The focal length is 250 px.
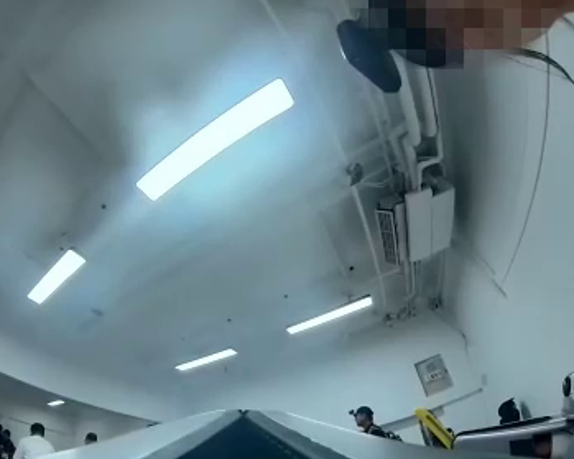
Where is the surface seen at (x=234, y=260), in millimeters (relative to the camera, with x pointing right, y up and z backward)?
(-687, -399, -3182)

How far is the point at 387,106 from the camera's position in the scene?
6.778 feet

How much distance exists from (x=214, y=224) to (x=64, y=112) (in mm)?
2018

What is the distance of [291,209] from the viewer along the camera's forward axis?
292.7 centimetres

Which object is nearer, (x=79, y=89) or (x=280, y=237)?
(x=79, y=89)

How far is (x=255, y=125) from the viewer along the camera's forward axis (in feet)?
5.179

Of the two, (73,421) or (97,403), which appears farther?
(73,421)

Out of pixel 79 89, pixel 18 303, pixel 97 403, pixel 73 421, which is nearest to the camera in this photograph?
pixel 79 89

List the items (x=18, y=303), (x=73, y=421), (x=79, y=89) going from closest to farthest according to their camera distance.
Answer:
(x=79, y=89)
(x=18, y=303)
(x=73, y=421)

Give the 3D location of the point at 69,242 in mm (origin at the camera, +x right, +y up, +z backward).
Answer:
(-2806, -33, -2539)

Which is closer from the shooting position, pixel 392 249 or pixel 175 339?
pixel 392 249

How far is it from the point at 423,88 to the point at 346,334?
4010mm

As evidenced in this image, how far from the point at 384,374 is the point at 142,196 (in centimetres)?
443.8

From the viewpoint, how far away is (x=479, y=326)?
2.950 meters

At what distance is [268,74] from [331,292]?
3.060 metres

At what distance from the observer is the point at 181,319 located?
3.675m

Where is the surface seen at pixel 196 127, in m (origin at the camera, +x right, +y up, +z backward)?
(-0.840, 1.019, -2.304)

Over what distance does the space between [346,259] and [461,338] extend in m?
2.485

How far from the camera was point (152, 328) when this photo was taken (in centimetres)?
364.2

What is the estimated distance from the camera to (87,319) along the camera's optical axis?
3276mm

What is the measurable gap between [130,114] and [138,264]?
190.8cm

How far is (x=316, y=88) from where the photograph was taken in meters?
2.310

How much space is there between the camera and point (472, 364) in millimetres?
3191
